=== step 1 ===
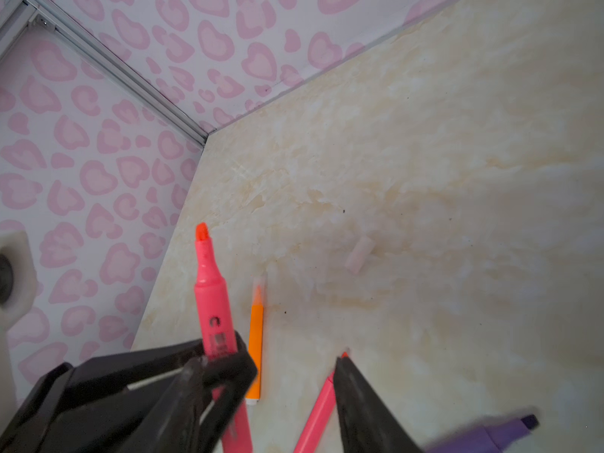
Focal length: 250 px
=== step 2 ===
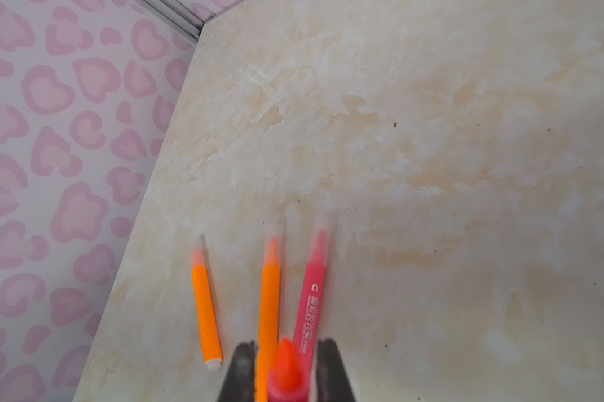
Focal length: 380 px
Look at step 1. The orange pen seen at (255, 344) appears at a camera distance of 0.30 metres.
